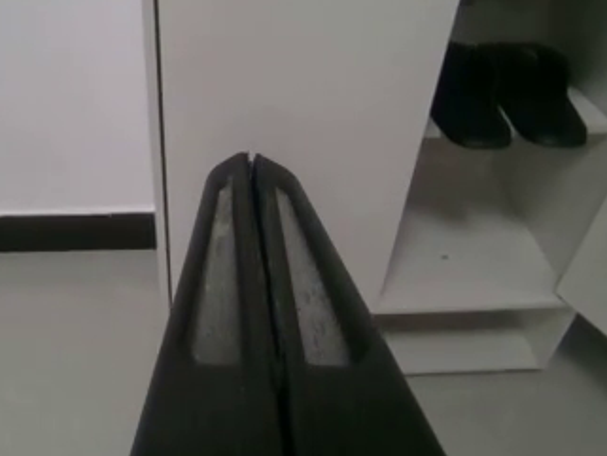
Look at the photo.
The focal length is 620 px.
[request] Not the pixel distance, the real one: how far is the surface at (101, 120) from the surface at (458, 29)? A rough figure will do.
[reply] Looks like 46 cm.
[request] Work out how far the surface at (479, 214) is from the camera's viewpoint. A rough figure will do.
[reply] Looks like 88 cm.
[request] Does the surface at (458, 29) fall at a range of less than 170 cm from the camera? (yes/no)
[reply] Yes.
